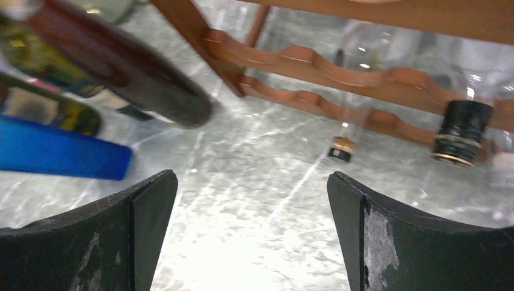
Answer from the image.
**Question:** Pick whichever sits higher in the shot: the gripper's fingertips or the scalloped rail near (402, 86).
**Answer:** the scalloped rail near (402, 86)

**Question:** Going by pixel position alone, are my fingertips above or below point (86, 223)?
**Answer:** above

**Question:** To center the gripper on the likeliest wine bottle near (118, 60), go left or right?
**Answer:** left

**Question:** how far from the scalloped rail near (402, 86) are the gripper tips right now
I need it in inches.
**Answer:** 6.1

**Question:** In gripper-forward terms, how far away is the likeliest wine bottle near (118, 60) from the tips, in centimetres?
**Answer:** 14.3

